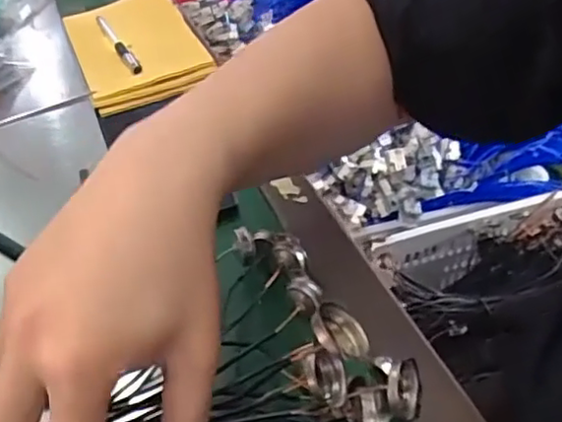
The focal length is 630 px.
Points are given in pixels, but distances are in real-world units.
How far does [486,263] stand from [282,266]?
0.794 m

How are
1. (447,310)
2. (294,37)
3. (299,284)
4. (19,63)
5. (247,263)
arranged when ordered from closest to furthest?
(299,284)
(294,37)
(247,263)
(19,63)
(447,310)

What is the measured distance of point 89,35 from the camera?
68.4 cm

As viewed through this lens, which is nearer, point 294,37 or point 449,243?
point 294,37

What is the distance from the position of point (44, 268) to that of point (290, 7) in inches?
55.85

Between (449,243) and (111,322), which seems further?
(449,243)

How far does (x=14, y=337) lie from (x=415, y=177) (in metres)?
0.971

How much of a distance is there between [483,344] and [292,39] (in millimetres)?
691

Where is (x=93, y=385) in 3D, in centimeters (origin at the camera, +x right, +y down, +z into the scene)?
(-7.1, 6.5, 22.7)

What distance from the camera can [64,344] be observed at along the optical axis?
22.4cm

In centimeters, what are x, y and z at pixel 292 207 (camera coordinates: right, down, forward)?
(0.6, -0.3, 47.8)

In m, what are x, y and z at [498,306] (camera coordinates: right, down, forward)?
(0.281, 0.127, 0.905)

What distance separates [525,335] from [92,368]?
32.25 inches

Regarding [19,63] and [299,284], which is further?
[19,63]

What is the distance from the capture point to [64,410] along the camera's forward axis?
0.733ft

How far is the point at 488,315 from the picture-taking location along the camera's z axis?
90.9 cm

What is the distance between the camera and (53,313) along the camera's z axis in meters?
0.229

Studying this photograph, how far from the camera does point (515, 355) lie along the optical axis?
929 mm

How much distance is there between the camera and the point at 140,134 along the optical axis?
277 millimetres

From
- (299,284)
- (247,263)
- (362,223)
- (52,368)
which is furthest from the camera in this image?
(362,223)

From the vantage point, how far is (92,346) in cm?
22.6

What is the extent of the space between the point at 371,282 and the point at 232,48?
1.035 metres

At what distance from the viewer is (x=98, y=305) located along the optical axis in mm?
231
